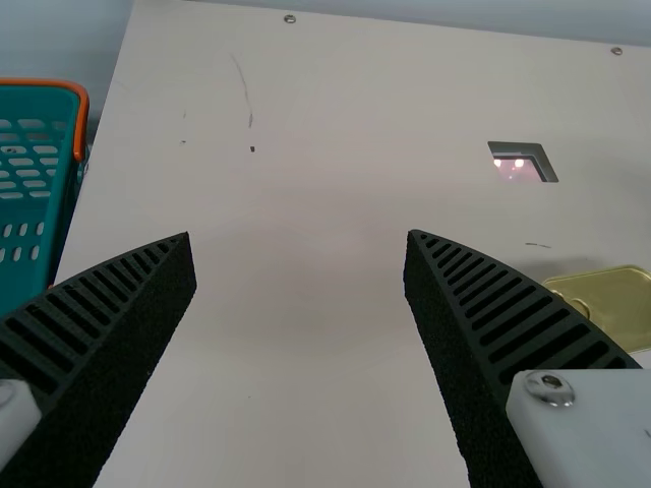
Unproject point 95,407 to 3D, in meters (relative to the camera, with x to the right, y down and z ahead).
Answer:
(-0.047, 0.035, 0.080)

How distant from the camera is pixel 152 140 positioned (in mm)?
334

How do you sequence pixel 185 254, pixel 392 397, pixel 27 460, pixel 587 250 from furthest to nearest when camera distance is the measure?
pixel 587 250
pixel 392 397
pixel 185 254
pixel 27 460

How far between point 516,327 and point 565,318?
11 millimetres

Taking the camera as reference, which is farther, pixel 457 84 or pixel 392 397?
pixel 457 84

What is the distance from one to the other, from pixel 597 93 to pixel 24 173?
709 millimetres

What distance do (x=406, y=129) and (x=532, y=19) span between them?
0.329 m

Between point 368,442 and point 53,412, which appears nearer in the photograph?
point 53,412

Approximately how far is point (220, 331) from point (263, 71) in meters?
0.271

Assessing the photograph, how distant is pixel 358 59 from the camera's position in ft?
1.432

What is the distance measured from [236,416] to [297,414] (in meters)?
0.036

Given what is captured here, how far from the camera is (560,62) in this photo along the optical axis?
50.2 cm

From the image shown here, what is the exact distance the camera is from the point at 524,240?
338 mm

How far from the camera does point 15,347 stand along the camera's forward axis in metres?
0.077

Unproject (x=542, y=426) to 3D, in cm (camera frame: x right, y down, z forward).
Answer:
(3.3, 2.9, 6.0)

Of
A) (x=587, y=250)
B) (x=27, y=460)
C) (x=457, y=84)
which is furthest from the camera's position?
(x=457, y=84)

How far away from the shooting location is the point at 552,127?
1.404ft

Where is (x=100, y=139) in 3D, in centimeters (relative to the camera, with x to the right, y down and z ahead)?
(-18.8, -8.1, 32.7)

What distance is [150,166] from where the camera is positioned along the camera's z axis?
0.320m

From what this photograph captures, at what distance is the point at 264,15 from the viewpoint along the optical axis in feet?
1.481

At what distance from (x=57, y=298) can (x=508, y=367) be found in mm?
100

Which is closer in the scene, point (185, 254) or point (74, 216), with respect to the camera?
point (185, 254)

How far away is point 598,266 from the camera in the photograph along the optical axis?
334 mm
